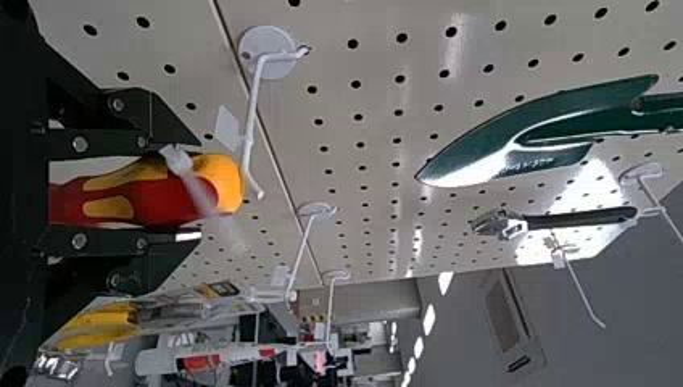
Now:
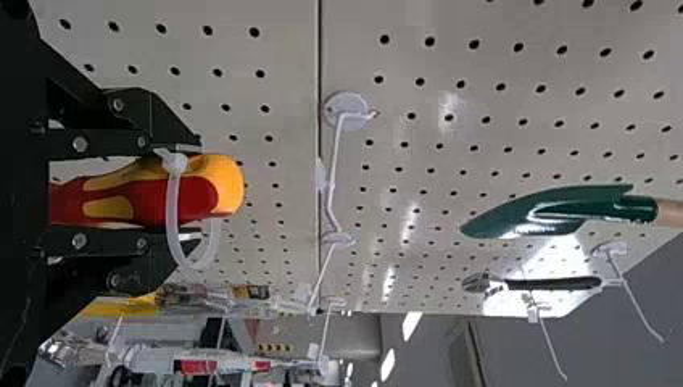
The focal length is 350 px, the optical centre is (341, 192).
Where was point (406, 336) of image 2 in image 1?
[443, 289]
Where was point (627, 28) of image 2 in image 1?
out of view
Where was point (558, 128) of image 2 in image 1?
[549, 26]
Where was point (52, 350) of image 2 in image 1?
[51, 365]
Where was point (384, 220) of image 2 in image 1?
[361, 181]
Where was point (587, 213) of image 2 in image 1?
[595, 130]
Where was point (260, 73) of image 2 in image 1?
[142, 21]
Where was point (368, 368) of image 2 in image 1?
[412, 324]
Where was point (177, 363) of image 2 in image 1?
[180, 362]
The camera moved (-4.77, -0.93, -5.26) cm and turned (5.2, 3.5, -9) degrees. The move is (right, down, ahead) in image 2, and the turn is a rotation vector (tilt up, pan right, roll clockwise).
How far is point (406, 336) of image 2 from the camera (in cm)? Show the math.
Match in image 1: (443, 289)
Lens distortion: small
With the camera's turn undone = (443, 289) rotated by (-5.2, -3.5, 9) degrees = (404, 336)
Disparity in x = 404 - 406 = -2 px, too small to triangulate
Estimated depth ~ 462.3 cm
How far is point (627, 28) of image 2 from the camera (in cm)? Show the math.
Match in image 1: out of view, so can't triangulate
Estimated depth ~ 21.7 cm
